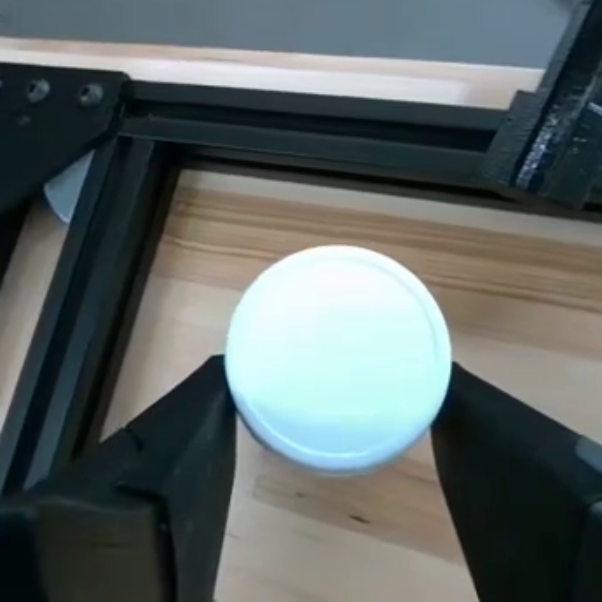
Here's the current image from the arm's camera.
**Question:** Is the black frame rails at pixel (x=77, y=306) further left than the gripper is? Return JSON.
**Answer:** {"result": true}

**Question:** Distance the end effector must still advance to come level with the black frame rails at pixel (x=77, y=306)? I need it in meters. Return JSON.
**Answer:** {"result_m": 0.060}

